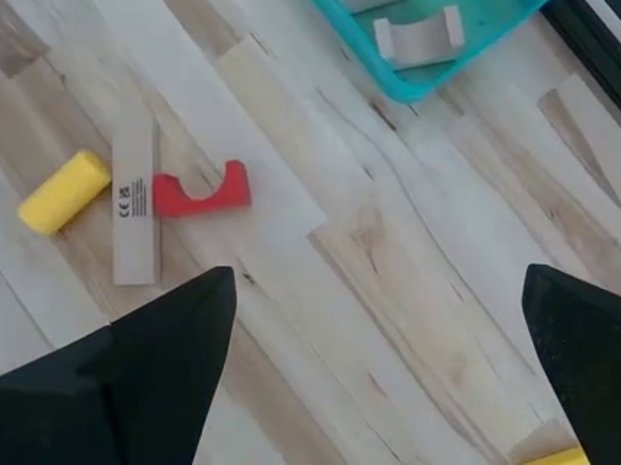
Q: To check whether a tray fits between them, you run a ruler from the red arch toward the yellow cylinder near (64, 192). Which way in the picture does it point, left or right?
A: left
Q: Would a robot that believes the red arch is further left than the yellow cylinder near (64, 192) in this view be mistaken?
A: yes
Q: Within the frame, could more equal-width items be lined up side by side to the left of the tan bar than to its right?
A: no
